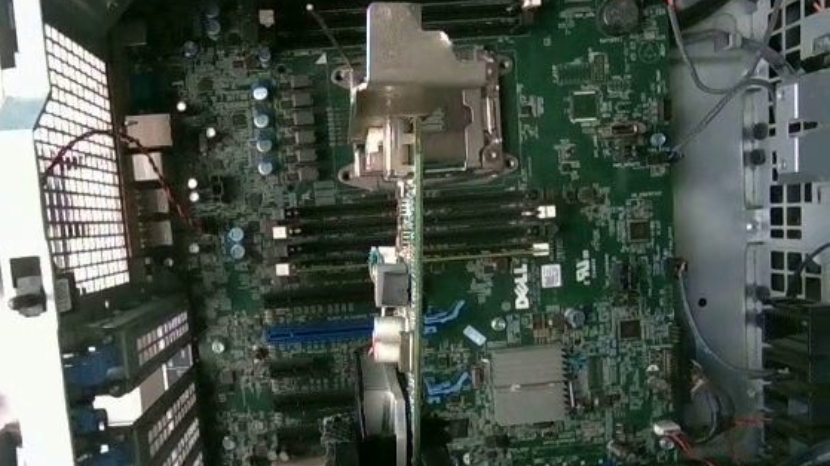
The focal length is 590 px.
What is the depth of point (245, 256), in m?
0.338
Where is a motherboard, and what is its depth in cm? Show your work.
Position in the image: (544, 371)
Endpoints: (176, 236), (672, 201)
Size in pixels = sqrt((672 - 176)^2 + (236 - 201)^2) = 497 px
Physical size: about 28.9 cm
Depth = focal length * physical size / size in pixels = 590 * 28.9 / 497 = 34.3 cm
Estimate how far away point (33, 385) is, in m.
0.191
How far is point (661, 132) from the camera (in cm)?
33.7
